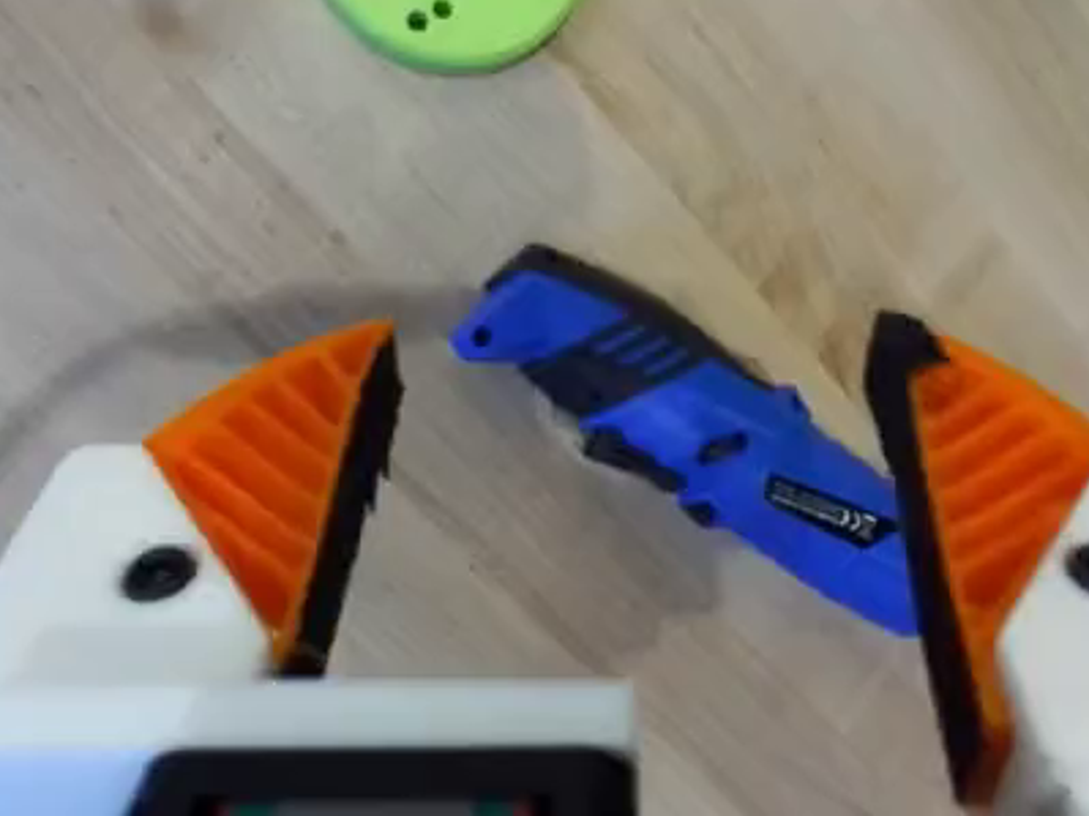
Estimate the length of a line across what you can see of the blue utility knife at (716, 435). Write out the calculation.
Physical size ~ 4.3 cm
Endpoints: (674, 497), (757, 378)
Apparent size = sqrt((757 - 674)**2 + (497 - 378)**2) = 145 px
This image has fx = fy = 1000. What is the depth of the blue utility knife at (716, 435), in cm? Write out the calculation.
Depth = focal length * physical size / apparent size = 1000 * 4.3 / 145 = 29.7 cm
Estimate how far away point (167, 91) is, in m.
0.298
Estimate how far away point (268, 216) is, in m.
0.308
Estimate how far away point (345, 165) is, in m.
0.314
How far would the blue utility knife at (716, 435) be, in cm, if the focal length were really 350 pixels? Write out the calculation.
Depth = focal length * physical size / apparent size = 350 * 4.3 / 145 = 10.4 cm
